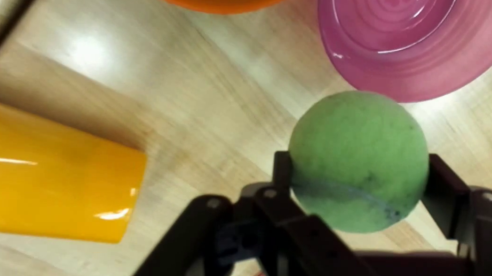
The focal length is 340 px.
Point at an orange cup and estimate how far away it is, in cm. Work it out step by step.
Position in the image: (65, 178)
Opposite edges: (60, 238), (71, 127)
Span in pixels = sqrt((71 - 60)^2 + (238 - 127)^2) = 112 px
Physical span ≈ 6.8 cm
Depth = focal length * physical span / span in pixels = 340 * 6.8 / 112 = 20.6 cm
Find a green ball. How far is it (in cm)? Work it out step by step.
Position in the image: (359, 154)
Opposite edges: (358, 91), (358, 233)
Span in pixels = 233 - 91 = 142 px
Physical span ≈ 5.9 cm
Depth = focal length * physical span / span in pixels = 340 * 5.9 / 142 = 14.1 cm
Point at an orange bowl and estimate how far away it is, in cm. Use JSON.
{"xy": [220, 4], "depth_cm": 15.7}
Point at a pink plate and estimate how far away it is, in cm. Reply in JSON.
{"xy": [441, 77], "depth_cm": 21.4}
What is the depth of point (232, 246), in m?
0.112
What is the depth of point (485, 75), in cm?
26.2
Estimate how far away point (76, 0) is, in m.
0.204
